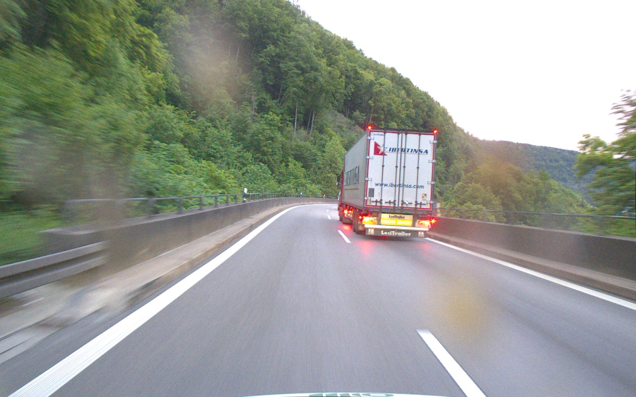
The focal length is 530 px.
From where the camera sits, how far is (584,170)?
32787mm

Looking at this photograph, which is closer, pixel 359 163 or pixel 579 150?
pixel 359 163

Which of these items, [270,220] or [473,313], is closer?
[473,313]

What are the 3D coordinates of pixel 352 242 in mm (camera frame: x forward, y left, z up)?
(18327, -1000, -1528)

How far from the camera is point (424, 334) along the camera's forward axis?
6.03 metres

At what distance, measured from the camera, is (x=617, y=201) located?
28.5m

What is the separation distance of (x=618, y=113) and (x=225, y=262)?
24.5 metres

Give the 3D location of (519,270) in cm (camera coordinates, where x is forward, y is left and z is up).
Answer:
(1210, -445, -162)

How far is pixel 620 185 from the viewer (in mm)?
30256

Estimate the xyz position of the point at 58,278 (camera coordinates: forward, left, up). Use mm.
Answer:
(6219, 3074, -925)

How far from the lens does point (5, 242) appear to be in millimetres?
7934

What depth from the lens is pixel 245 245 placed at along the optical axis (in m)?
15.5

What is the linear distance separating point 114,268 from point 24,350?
3.16 metres

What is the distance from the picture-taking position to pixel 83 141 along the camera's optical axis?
14.6 metres

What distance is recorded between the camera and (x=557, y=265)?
39.1ft

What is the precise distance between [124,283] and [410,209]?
12.5m

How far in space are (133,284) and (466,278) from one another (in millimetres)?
6256

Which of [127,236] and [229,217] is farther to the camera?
[229,217]

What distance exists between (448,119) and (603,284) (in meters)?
9.90

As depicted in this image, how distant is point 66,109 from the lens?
14085 mm

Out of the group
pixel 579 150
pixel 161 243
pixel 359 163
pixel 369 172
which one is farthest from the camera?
pixel 579 150

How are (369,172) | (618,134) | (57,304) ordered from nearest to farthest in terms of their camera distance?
(57,304) < (369,172) < (618,134)

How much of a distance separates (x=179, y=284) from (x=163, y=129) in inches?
1482
